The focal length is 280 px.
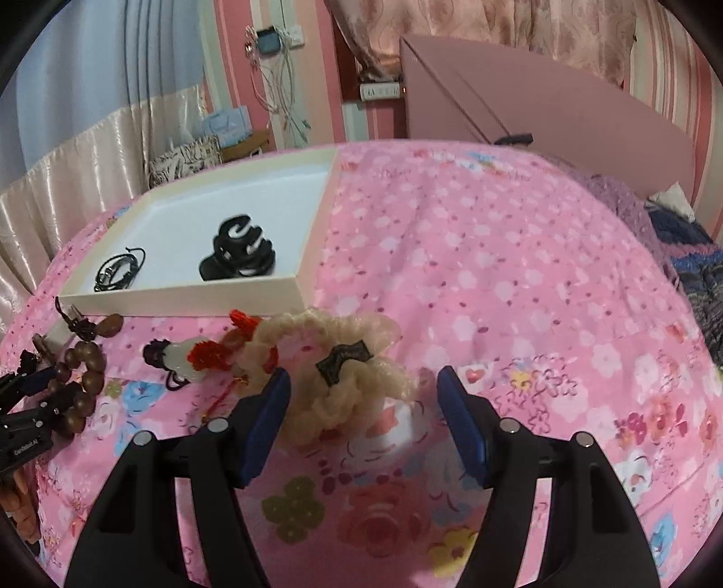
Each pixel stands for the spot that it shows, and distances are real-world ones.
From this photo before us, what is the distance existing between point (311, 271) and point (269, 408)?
108 mm

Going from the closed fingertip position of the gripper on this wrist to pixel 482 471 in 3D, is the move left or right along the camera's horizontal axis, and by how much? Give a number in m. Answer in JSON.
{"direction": "right", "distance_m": 0.032}

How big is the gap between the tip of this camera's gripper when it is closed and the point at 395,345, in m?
0.025

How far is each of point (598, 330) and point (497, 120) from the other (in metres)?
0.959

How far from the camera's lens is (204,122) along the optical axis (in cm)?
82.1

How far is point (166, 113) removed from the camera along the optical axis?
638mm

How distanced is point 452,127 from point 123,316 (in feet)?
3.288

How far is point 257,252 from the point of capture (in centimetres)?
17.6

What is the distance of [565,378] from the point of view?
116 millimetres

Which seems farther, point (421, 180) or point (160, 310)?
point (421, 180)

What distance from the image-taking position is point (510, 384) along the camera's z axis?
0.120 meters

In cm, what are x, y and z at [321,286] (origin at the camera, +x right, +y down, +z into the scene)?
(-2.7, -0.7, 18.7)

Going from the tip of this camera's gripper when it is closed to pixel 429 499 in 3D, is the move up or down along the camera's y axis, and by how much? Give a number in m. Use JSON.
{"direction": "down", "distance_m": 0.046}

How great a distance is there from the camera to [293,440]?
11.4 centimetres

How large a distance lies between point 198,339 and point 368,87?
100.8 centimetres

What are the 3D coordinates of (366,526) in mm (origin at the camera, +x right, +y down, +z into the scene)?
(2, 91, 83)

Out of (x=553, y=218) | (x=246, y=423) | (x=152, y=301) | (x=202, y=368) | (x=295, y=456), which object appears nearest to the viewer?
(x=246, y=423)

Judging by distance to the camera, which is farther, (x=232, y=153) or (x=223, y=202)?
(x=232, y=153)

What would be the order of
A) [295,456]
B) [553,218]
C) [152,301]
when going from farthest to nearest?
[553,218] > [152,301] > [295,456]

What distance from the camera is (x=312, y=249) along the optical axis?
0.597ft

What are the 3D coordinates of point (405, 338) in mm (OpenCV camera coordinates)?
(24, 22, 149)

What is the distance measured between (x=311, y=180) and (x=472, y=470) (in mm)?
330

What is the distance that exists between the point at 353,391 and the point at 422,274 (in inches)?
3.84

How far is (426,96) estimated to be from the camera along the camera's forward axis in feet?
2.405

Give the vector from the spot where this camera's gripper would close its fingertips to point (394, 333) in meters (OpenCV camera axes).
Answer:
(0.016, -0.017, 0.017)

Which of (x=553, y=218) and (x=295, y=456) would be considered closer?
(x=295, y=456)

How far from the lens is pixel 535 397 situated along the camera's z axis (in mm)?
112
